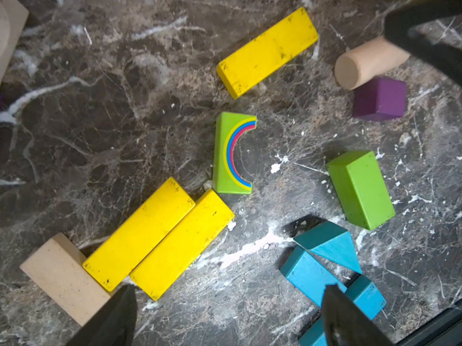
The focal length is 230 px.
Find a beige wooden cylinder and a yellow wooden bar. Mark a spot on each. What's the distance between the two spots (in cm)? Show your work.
Beige wooden cylinder: pixel (376, 56), depth: about 19.9 cm
Yellow wooden bar: pixel (209, 217), depth: about 19.1 cm
Difference in the image plane: about 19.0 cm
Depth difference = 19.9 - 19.1 = 0.8 cm
Straight-line distance = sqrt(difference in the image plane^2 + depth difference^2) = sqrt(19.0^2 + 0.8^2) = 19.0 cm
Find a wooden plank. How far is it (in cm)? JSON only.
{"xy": [54, 266], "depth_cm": 17.0}
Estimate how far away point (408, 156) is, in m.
0.246
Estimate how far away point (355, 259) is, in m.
0.204
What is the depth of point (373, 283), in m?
0.226
